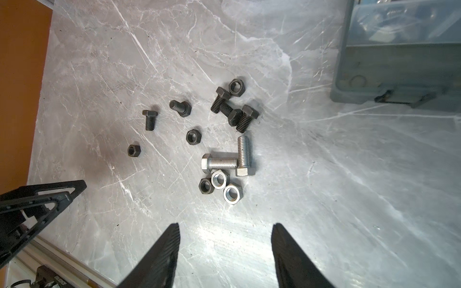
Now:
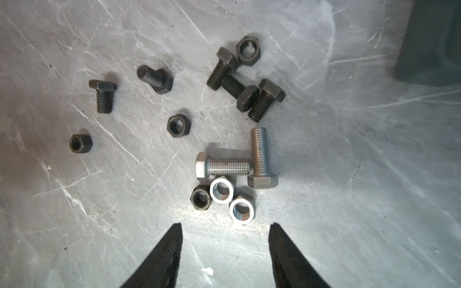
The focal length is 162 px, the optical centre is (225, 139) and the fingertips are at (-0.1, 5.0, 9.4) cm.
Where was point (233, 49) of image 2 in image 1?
[227, 87]
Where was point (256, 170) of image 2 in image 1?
[239, 164]
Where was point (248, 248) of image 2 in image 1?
[238, 225]
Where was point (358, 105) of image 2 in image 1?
[310, 119]
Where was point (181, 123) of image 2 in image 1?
[195, 135]
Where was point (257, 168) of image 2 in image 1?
[240, 163]
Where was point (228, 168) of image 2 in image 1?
[222, 164]
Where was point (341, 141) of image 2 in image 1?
[300, 144]
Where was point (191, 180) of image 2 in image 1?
[200, 174]
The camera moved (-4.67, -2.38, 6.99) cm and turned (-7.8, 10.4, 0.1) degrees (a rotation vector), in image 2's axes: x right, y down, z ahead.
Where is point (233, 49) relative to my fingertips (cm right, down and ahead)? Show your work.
In image 1: (227, 87)
Lens distortion: small
Without the rotation = (227, 87) rotated by (7.8, -10.4, -0.1) degrees = (196, 60)
Shift in x = 196 - 233 = -37 px
Pixels from centre = 196 - 225 = -29 px
Depth = (focal length · move right - pixels from centre · move ahead) / shift = (162 · (-4.67) - (-29) · 6.99) / (-37) = (-756.54 - (-202.71)) / (-37) = -553.83 / (-37) = 15.0 cm
Right of the camera ≈ 0.7 cm
Down from the camera ≈ -7.8 cm
Offset = (right, down, depth) - fingertips = (0.7, -7.8, 15.0) - (-0.1, 5.0, 9.4) = (0.8, -12.8, 5.6) cm
Would closing now pinch that exact spot? no
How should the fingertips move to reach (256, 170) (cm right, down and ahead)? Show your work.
In image 1: (239, 164)
Lens distortion: small
Without the rotation = (239, 164) rotated by (7.8, -10.4, -0.1) degrees = (210, 142)
Shift in x = 210 - 256 = -46 px
Pixels from centre = 210 - 225 = -15 px
Depth = (focal length · move right - pixels from centre · move ahead) / shift = (162 · (-4.67) - (-15) · 6.99) / (-46) = (-756.54 - (-104.85)) / (-46) = -651.69 / (-46) = 14.2 cm
Right of the camera ≈ 2.7 cm
Down from the camera ≈ 2.5 cm
Offset = (right, down, depth) - fingertips = (2.7, 2.5, 14.2) - (-0.1, 5.0, 9.4) = (2.8, -2.5, 4.8) cm
Would closing now pinch that exact spot? no
